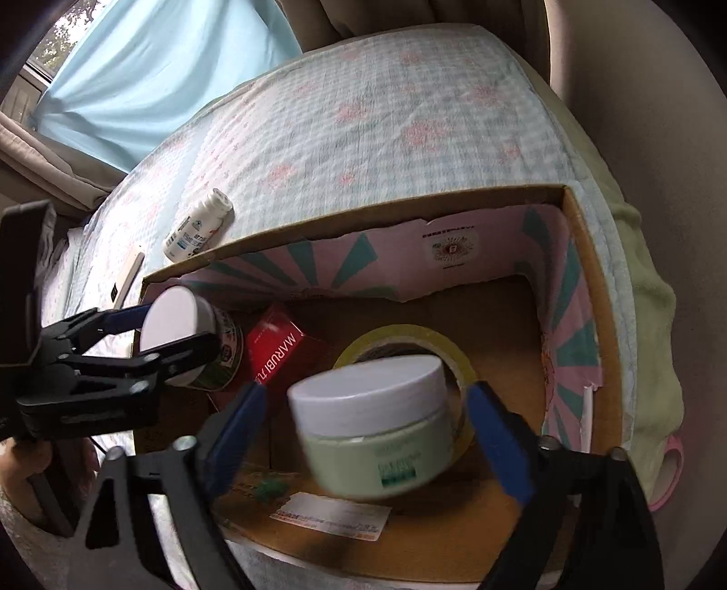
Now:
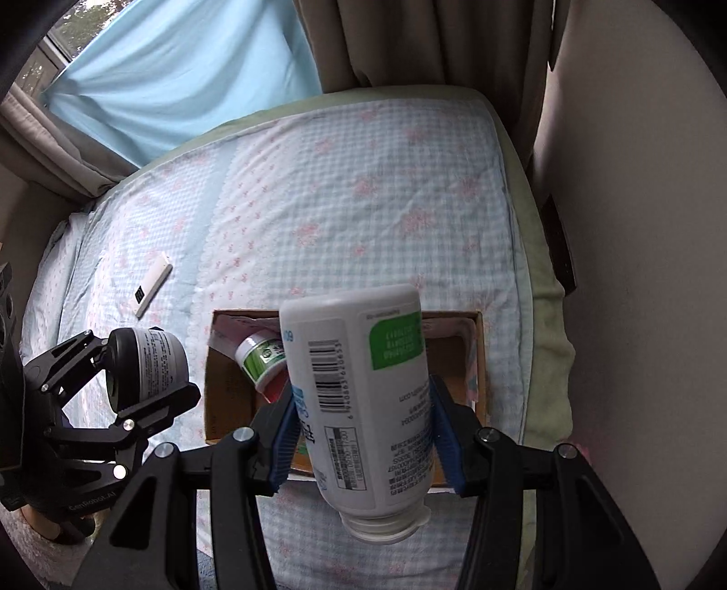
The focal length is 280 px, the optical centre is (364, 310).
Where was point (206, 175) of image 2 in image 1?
[181, 155]
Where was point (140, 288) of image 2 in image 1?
[114, 286]
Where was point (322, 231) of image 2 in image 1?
[297, 168]
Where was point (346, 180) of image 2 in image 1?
[327, 112]
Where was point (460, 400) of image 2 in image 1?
[534, 391]
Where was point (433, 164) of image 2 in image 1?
[435, 78]
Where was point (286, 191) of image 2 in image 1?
[258, 141]
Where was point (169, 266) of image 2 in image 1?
[140, 254]
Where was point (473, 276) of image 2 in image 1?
hidden
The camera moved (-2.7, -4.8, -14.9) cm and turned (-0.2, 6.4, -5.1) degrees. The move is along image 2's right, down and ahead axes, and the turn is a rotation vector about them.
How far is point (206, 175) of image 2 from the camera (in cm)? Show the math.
Match in image 1: (181, 155)
Lens distortion: too large to triangulate
Depth by eye ≈ 54.6 cm
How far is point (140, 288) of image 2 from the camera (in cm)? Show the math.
Match in image 1: (114, 286)
Lens distortion: too large to triangulate
Depth by eye ≈ 48.6 cm
